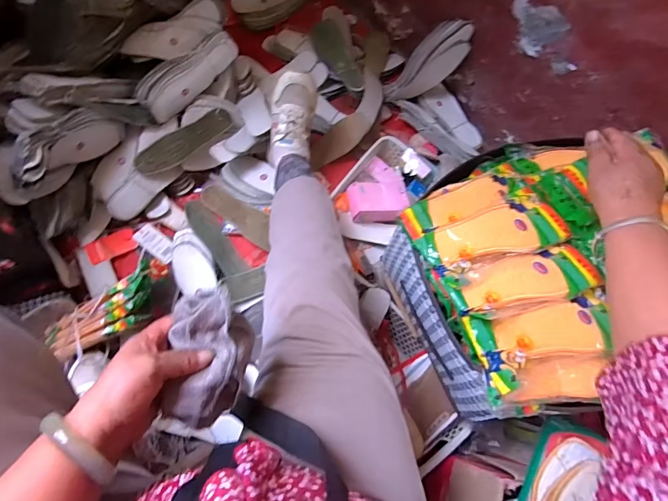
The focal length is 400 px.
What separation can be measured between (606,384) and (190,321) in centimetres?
37.3

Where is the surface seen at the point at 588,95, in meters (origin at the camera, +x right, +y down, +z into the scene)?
(0.489, -0.305, 0.807)

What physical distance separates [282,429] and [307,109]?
0.580 meters

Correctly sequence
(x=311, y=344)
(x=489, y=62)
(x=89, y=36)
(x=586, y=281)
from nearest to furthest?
(x=311, y=344) < (x=586, y=281) < (x=89, y=36) < (x=489, y=62)

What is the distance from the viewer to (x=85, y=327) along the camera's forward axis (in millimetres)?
649

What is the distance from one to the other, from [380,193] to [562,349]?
399 mm

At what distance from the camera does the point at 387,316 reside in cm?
79.8

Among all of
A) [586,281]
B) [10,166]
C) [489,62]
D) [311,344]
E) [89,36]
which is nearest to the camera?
[311,344]

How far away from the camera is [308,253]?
1.730ft

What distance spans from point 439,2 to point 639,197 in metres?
0.718

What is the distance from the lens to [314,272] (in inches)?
20.20

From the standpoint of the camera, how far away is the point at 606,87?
77.9 centimetres

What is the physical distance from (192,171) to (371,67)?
1.797 feet

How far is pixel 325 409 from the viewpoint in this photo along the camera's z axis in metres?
0.442

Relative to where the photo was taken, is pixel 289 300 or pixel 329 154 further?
pixel 329 154

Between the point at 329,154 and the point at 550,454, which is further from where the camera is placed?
the point at 329,154

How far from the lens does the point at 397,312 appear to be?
2.507 ft

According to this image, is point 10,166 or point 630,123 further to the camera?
point 630,123

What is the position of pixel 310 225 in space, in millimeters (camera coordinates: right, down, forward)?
(-36, -37, 569)

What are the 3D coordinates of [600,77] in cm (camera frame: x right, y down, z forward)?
(49.1, -32.5, 77.3)

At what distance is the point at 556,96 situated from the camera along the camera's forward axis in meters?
0.858

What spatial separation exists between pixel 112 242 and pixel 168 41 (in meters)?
0.451

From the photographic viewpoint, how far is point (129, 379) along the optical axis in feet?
1.062
